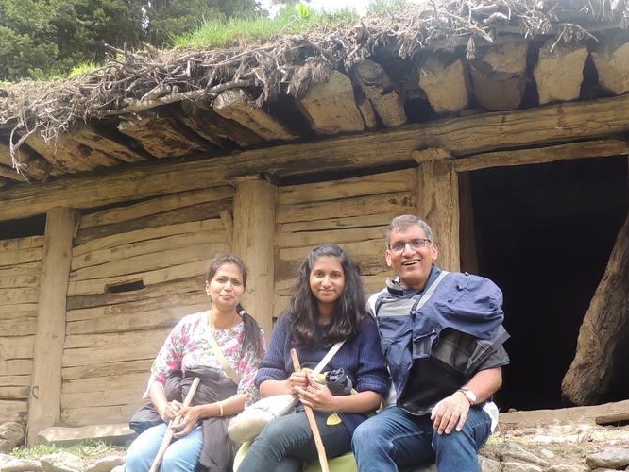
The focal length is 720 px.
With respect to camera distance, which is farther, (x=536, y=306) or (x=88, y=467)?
(x=536, y=306)

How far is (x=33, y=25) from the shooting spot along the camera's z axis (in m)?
11.3

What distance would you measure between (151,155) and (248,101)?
1.39m

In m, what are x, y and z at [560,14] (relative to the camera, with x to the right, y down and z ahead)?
(1.35, -1.21, 4.04)

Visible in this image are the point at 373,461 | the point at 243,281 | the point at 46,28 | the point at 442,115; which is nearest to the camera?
the point at 373,461

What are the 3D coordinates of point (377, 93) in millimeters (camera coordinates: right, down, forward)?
(399, -907, 4650)

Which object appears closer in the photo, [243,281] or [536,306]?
[243,281]

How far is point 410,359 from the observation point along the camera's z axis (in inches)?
123

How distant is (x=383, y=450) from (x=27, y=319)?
4.36 metres

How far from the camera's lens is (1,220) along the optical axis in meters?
6.63

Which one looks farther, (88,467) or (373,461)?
(88,467)

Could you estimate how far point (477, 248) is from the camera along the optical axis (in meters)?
7.18

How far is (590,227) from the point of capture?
8.82 m

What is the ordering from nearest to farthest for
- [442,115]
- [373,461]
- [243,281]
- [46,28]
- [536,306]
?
1. [373,461]
2. [243,281]
3. [442,115]
4. [536,306]
5. [46,28]

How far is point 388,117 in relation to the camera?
197 inches

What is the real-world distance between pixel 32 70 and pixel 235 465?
8634 mm

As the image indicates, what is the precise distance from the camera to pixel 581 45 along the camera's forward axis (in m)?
4.13

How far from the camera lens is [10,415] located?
19.8ft

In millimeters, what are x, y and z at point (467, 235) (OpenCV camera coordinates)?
(1258, 0, 5941)

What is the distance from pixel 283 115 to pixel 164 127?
2.78ft

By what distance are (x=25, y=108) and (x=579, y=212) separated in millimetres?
6006

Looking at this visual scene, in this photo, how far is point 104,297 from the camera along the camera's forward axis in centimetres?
596

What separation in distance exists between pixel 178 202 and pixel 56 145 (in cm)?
106
